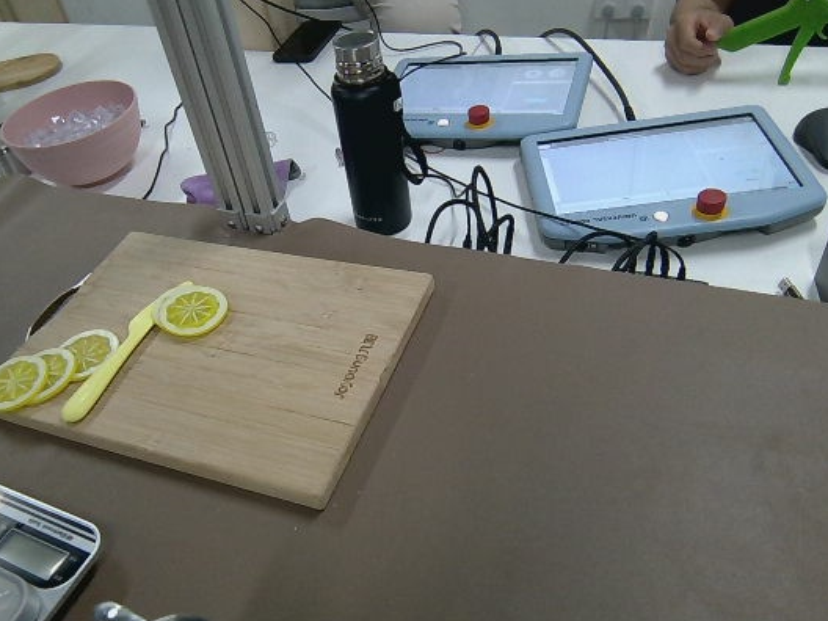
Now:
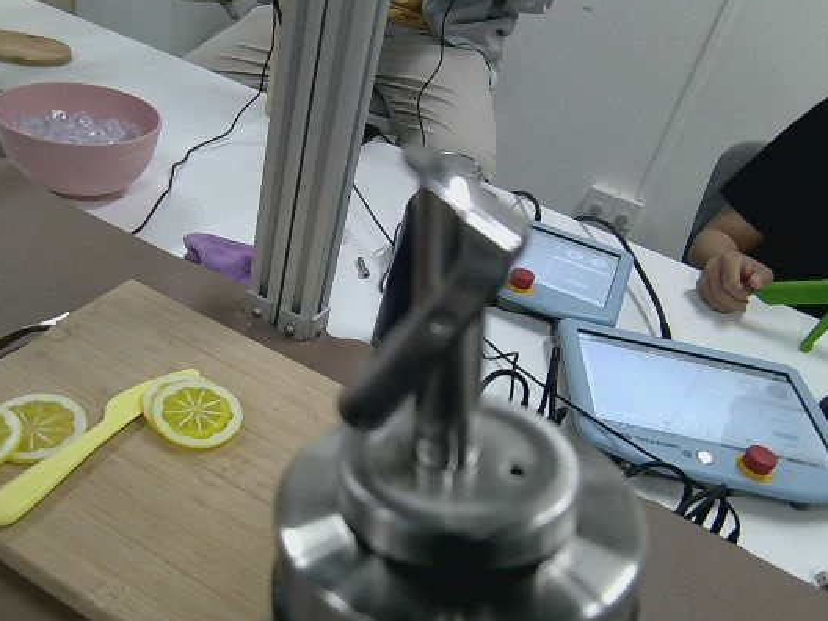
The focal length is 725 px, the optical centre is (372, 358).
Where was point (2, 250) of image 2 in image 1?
[37, 243]
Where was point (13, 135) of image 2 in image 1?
[27, 151]
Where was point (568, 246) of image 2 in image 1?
[527, 68]
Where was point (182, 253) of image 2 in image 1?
[184, 198]
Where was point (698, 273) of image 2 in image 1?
[665, 45]
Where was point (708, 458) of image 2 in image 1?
[663, 216]
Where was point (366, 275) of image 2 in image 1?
hidden
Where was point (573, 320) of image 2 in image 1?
[533, 136]
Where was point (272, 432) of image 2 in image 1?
[252, 307]
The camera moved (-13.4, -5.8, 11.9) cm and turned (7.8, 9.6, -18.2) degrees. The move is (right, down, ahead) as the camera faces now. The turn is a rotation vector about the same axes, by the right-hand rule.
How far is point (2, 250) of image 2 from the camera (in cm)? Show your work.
Match in image 1: (37, 243)
Lens distortion: small
With the camera's turn undone = (37, 243) rotated by (-7.8, -9.6, 18.2) degrees = (-69, 210)
Parallax in x = -69 - 2 = -71 px
Pixels from centre = -69 - 372 = -441 px
Depth = (focal length × move right - pixels from centre × move ahead) / parallax = (725 × (-13.4) - (-441) × 11.9) / (-71) = (-9715 - (-5247.9)) / (-71) = -4467.1 / (-71) = 62.9 cm
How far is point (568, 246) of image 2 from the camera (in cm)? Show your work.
Match in image 1: (527, 68)
Lens distortion: small
With the camera's turn undone = (527, 68) rotated by (-7.8, -9.6, 18.2) degrees = (463, 222)
Parallax in x = 463 - 568 = -105 px
Pixels from centre = 463 - 372 = 91 px
Depth = (focal length × move right - pixels from centre × move ahead) / parallax = (725 × (-13.4) - 91 × 11.9) / (-105) = (-9715 - 1082.9) / (-105) = -10797.9 / (-105) = 102.8 cm
